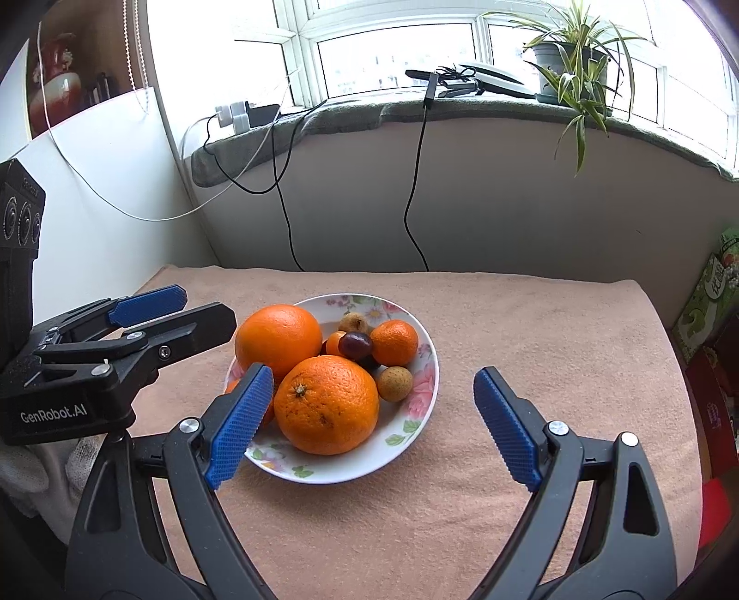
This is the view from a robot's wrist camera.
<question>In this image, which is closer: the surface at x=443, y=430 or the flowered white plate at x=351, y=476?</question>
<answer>the flowered white plate at x=351, y=476</answer>
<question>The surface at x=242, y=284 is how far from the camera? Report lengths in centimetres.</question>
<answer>38.1 centimetres</answer>
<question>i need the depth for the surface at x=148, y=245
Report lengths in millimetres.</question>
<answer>445 millimetres</answer>
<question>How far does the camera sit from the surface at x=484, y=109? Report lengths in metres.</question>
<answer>0.309 metres</answer>
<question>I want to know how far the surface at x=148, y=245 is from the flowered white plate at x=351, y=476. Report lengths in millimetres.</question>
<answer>574 millimetres</answer>
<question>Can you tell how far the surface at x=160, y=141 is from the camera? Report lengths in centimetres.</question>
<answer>42.0 centimetres</answer>
